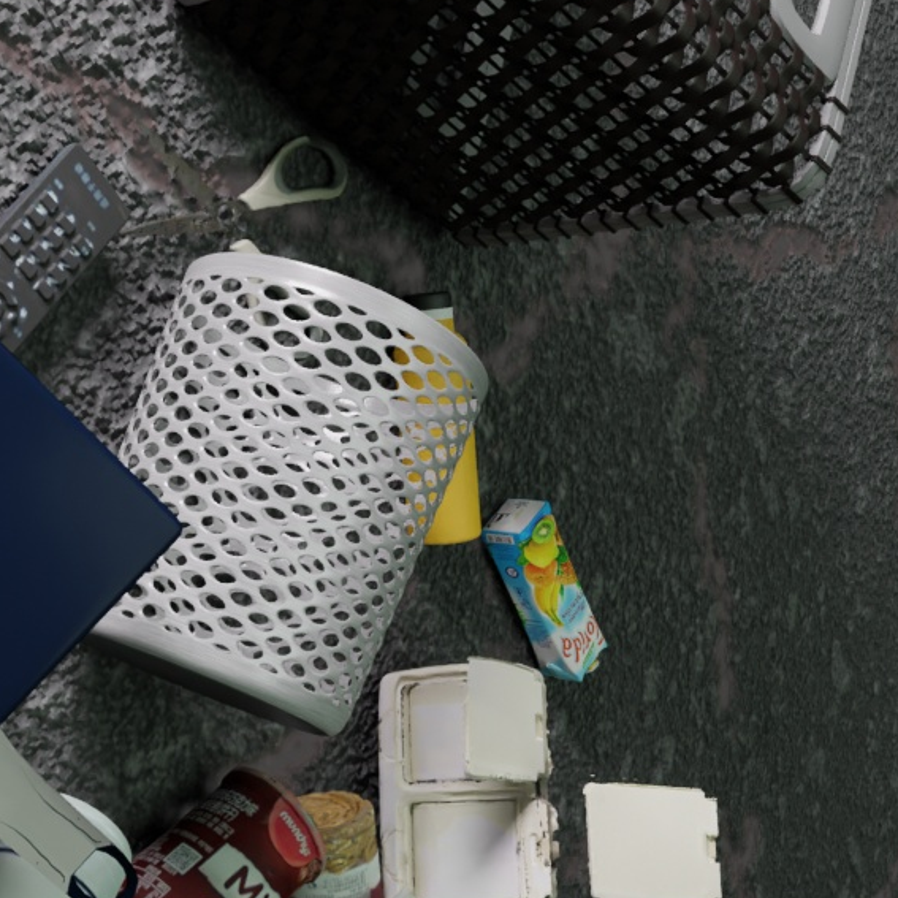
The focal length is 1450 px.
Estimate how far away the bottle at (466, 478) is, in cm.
84.8
